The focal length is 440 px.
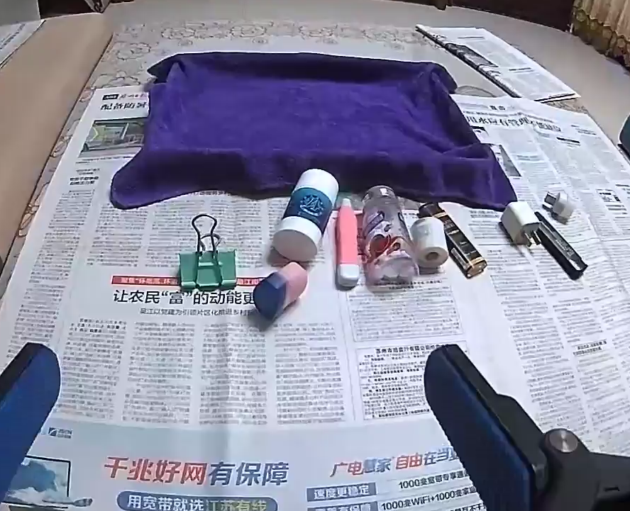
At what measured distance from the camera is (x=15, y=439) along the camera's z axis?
0.07 metres

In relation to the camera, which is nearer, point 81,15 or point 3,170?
point 3,170

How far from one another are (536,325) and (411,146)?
0.758 ft

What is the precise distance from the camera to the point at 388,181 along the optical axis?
0.40 m

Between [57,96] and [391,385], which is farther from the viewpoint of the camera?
[57,96]

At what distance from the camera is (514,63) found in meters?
0.69

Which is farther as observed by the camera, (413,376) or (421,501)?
(413,376)

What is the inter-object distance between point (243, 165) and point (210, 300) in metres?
0.12

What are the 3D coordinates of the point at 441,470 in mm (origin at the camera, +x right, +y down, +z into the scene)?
(87, 139, 252)

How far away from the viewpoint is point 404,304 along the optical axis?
1.091 ft

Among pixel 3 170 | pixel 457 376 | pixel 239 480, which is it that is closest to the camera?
pixel 457 376

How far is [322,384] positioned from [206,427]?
0.08 metres

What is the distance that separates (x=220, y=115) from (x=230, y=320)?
256mm

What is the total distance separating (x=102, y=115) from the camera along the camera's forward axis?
448mm

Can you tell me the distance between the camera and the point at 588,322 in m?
0.34

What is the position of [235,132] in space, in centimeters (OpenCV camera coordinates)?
(-8.1, -12.9, 43.8)

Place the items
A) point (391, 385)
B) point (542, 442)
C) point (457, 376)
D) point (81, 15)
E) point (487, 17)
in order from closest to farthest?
1. point (542, 442)
2. point (457, 376)
3. point (391, 385)
4. point (81, 15)
5. point (487, 17)

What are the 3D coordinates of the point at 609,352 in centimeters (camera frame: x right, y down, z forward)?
(26.8, 9.0, 32.1)

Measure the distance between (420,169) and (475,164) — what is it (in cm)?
6.0

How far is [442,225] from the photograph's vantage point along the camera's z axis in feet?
1.24

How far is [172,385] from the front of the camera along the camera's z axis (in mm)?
267

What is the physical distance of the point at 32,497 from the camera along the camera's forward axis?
0.649ft

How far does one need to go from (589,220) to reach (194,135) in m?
0.45
